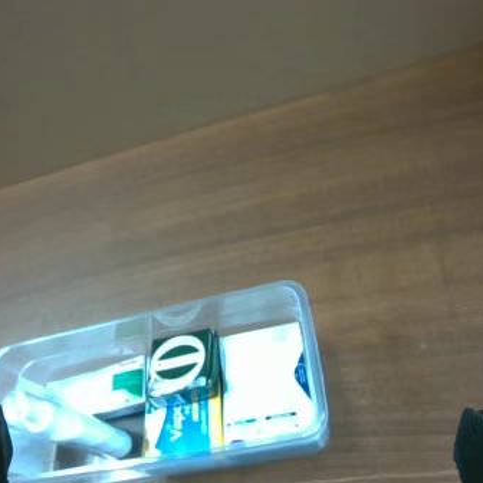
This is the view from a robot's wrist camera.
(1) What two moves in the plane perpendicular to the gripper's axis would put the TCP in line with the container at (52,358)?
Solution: Left by 201mm, down by 224mm
